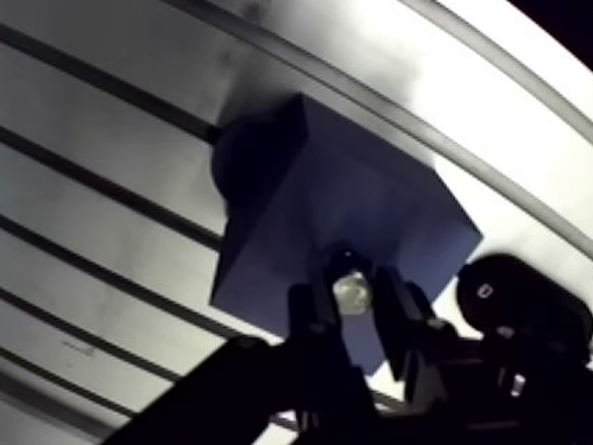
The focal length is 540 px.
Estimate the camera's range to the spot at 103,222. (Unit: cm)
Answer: Depth: 26.3 centimetres.
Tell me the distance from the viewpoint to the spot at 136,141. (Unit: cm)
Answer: Roughly 24.3 centimetres from the viewpoint.
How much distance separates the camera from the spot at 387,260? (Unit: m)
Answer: It's roughly 0.188 metres from the lens.
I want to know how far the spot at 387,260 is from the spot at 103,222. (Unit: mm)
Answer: Somewhere around 151 millimetres.
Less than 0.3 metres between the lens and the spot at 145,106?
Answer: Yes
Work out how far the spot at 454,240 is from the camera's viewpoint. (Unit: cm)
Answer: Maybe 18.5 centimetres.
